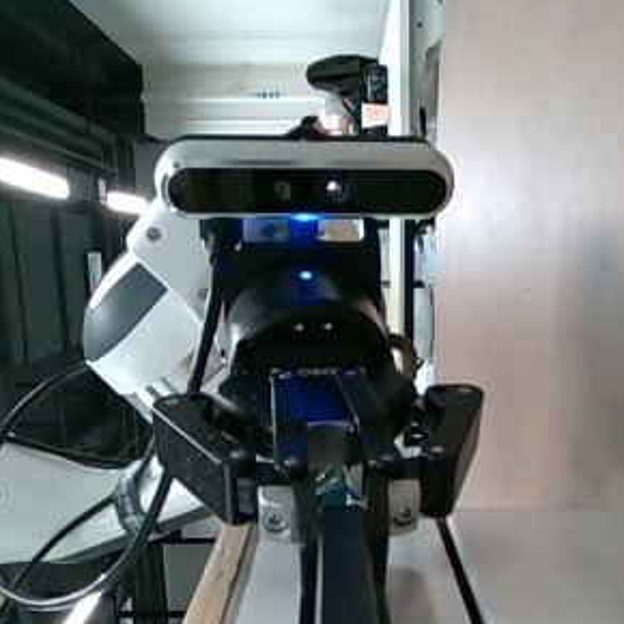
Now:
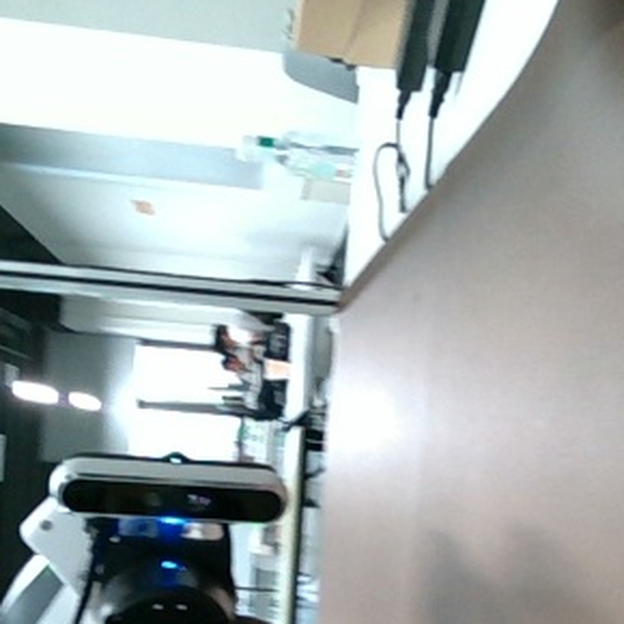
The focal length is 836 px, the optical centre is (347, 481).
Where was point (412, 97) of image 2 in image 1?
out of view
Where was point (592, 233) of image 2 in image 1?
out of view
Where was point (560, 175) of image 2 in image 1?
out of view
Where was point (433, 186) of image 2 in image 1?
out of view
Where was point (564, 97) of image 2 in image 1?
out of view
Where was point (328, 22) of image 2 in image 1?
out of view
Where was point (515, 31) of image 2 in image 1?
out of view
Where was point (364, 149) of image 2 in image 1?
out of view
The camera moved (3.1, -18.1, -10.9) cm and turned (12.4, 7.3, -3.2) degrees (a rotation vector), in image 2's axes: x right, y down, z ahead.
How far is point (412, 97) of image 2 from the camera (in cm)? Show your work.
In image 1: out of view, so can't triangulate
Depth by eye ≈ 89.1 cm
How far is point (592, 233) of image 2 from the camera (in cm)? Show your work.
In image 1: out of view, so can't triangulate
Depth by eye ≈ 38.0 cm
